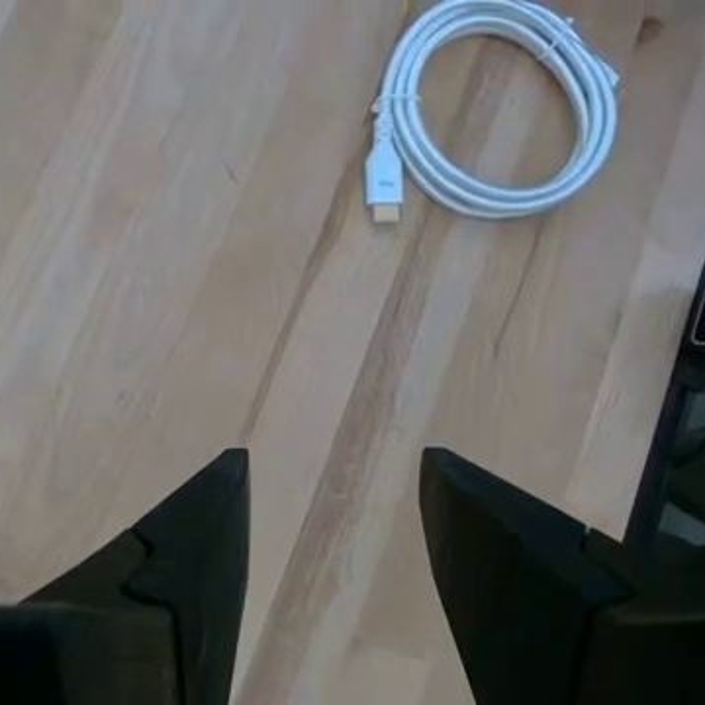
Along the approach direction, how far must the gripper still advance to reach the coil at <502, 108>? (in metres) 0.300 metres ahead.
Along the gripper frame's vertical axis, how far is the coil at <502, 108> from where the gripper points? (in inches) It's 2.6 inches up.
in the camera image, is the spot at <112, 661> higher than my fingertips No.
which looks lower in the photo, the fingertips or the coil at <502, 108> The fingertips are lower in the photo.
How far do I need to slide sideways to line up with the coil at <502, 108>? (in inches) That's 4.8 inches to the right.
